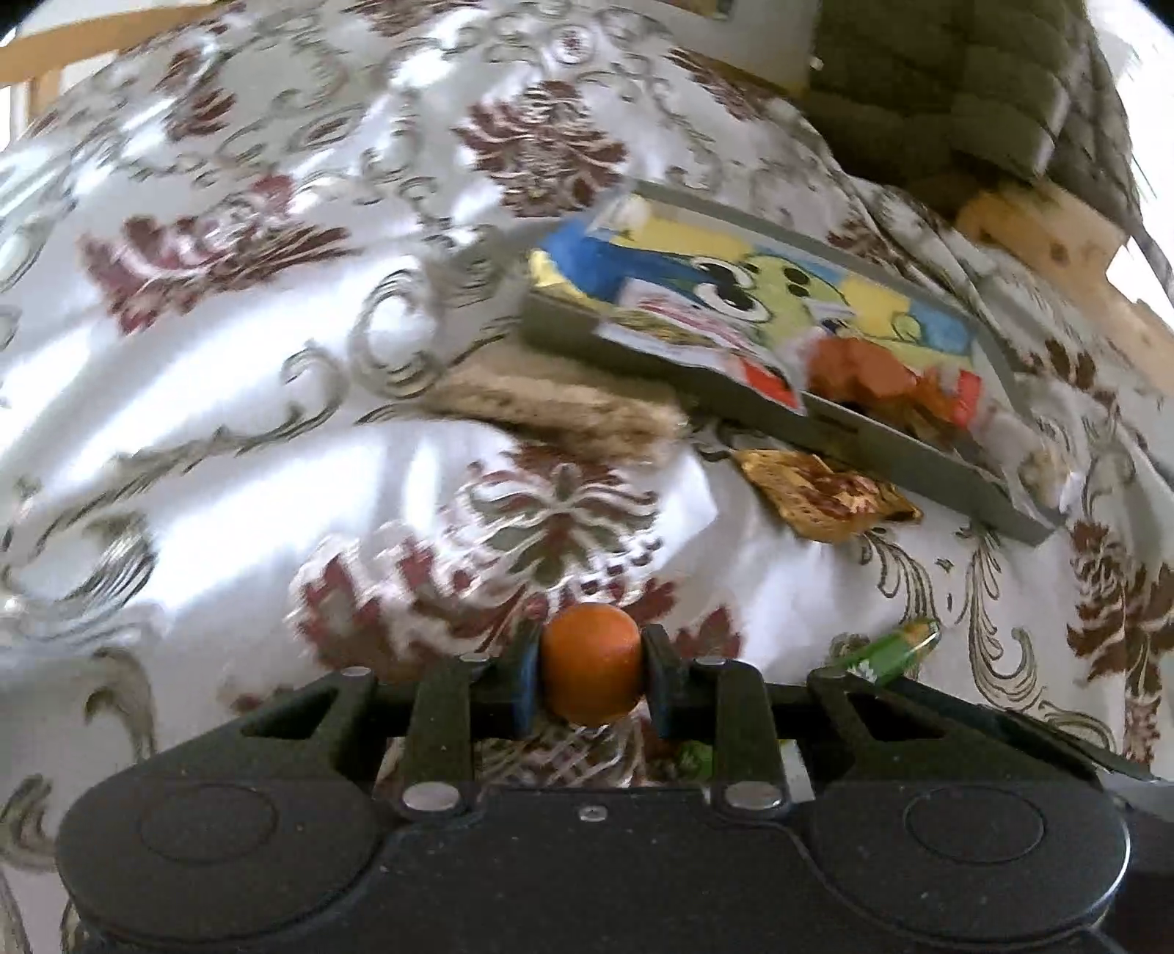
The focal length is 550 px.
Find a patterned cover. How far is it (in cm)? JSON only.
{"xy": [254, 233], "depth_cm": 25.0}
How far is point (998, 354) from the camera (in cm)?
36.9
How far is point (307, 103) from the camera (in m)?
0.316
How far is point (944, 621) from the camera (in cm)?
21.4
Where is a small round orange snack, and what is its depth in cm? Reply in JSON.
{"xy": [593, 654], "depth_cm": 11.8}
